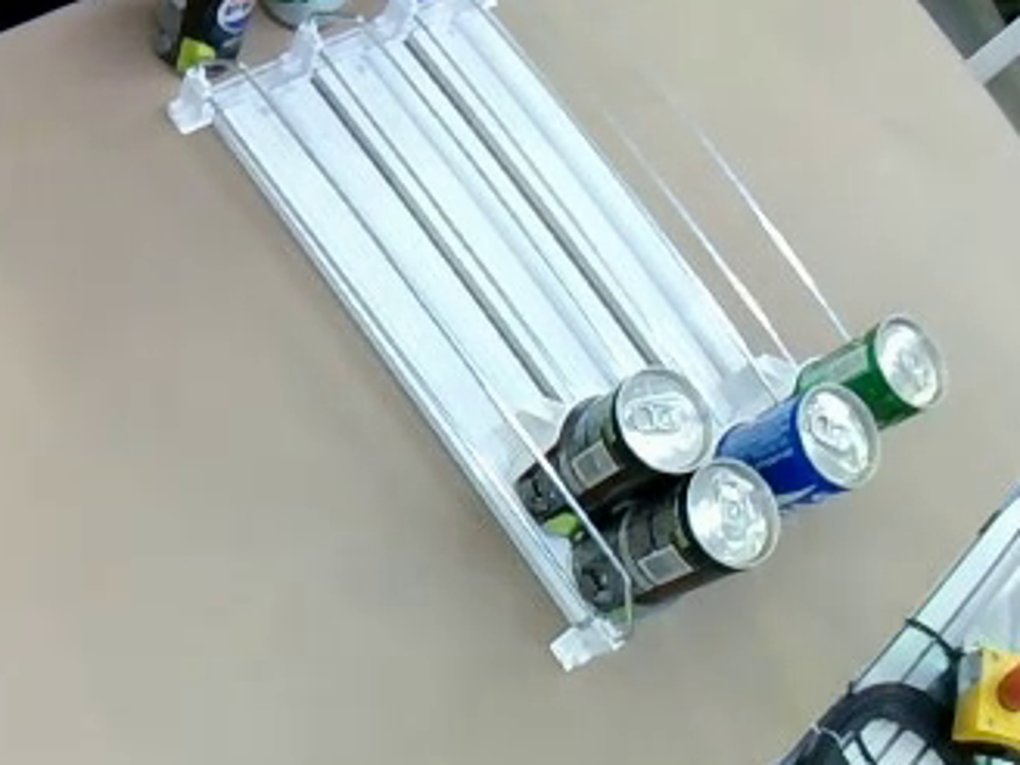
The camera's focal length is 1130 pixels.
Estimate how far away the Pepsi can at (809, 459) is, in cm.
54.4
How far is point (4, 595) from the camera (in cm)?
50.8
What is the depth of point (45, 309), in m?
0.548
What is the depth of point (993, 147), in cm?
85.6
